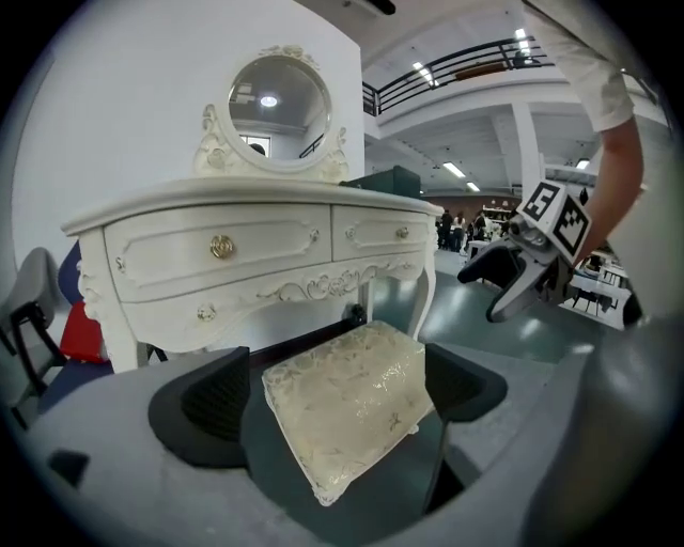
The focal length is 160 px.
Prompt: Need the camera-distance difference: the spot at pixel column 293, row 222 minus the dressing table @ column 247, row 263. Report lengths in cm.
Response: roughly 3.7cm

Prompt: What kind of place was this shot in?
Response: It's a large indoor hall with a railed upper level and people in the background.

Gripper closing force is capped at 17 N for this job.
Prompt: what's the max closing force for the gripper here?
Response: 17 N

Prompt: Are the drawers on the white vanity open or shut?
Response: Shut

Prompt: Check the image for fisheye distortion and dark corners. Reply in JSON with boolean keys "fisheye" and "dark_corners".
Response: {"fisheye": true, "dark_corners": true}

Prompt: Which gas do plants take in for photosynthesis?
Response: Carbon dioxide

